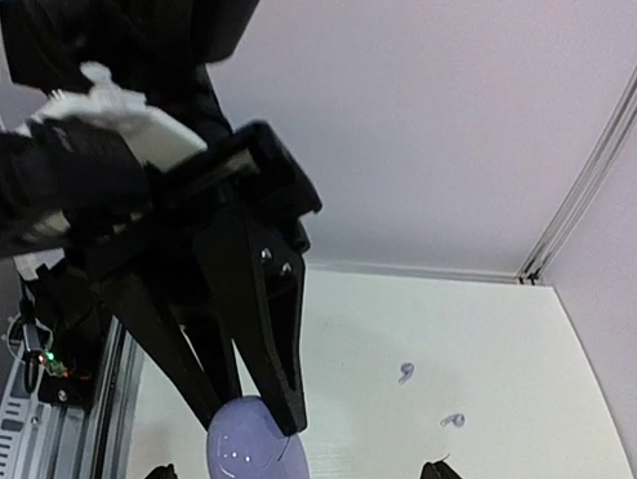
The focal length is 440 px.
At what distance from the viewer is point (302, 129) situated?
1.925 ft

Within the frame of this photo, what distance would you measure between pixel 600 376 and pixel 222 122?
72.3 centimetres

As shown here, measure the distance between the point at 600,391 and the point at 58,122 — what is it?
30.69 inches

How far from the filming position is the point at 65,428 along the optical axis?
1.334 feet

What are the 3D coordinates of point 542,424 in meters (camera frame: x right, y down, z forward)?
(0.322, 0.256, 0.533)

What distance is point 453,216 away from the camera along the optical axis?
72.1cm

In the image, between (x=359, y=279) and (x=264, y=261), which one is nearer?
(x=264, y=261)

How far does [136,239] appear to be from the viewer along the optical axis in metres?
0.147

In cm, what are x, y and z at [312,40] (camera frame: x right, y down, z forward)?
(-0.5, -24.2, 50.1)

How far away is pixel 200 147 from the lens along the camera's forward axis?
14.9 cm

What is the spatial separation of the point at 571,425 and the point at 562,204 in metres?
0.388

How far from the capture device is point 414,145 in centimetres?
62.0

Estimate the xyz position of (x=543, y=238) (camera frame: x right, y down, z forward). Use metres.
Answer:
(0.434, -0.007, 0.774)

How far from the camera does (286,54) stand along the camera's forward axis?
0.511 m

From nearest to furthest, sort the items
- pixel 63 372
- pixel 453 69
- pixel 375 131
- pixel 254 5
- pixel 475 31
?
pixel 254 5, pixel 63 372, pixel 475 31, pixel 453 69, pixel 375 131

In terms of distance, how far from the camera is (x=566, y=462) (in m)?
0.490

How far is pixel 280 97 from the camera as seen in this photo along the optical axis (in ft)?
1.808

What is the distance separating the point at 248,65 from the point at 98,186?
463 mm

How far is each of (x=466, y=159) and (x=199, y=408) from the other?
59.7cm

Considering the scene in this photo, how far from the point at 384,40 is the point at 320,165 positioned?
0.203 meters

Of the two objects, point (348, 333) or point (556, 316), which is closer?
point (348, 333)

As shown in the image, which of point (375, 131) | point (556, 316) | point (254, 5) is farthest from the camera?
point (556, 316)

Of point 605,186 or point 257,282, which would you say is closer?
point 257,282
